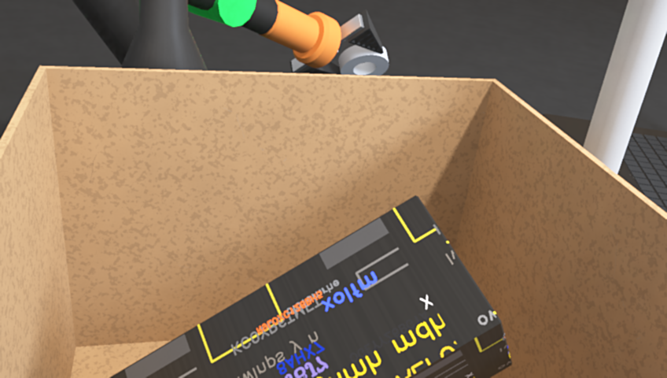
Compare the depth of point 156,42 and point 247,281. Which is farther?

point 247,281

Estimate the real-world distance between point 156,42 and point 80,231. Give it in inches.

5.5

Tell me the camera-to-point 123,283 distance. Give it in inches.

18.6

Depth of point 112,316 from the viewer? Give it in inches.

19.0

